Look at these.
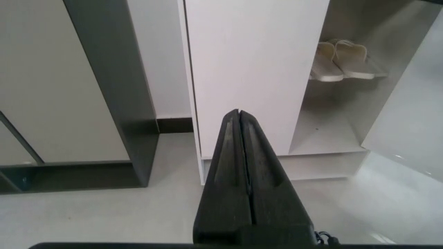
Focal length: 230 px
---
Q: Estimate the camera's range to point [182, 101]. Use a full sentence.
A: In camera coordinates, point [182, 101] has a depth of 84.0 cm.
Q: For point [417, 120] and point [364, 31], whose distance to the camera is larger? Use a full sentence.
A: Of point [417, 120] and point [364, 31], the more remote from the camera is point [364, 31].
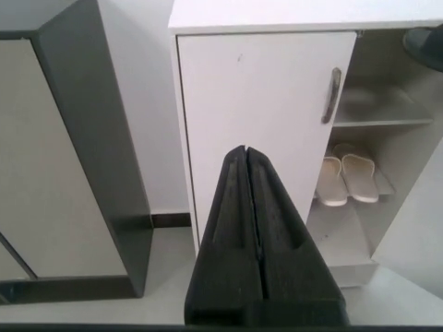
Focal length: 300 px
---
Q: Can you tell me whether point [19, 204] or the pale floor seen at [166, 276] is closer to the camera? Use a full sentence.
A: Depth-wise, of point [19, 204] and the pale floor seen at [166, 276], the nearer is point [19, 204].
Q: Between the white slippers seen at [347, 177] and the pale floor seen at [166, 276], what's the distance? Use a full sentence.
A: The distance separating the white slippers seen at [347, 177] and the pale floor seen at [166, 276] is roughly 61.4 cm.
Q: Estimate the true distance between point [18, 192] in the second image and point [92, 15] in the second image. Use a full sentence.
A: Point [92, 15] in the second image lies at a distance from point [18, 192] in the second image of about 36.9 cm.
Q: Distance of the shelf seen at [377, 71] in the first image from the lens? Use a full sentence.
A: The photo places the shelf seen at [377, 71] in the first image at a depth of 55.4 cm.
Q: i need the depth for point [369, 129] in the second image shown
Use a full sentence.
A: The camera is separated from point [369, 129] in the second image shown by 84.9 cm.
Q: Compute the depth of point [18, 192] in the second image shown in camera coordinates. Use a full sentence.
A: The range from the camera to point [18, 192] in the second image shown is 58.4 cm.
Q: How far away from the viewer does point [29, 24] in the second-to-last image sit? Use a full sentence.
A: From the lens, point [29, 24] in the second-to-last image is about 39.6 cm away.
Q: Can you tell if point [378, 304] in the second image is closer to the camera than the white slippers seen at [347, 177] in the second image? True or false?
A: False.
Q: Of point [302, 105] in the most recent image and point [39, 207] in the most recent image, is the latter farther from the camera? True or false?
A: True.
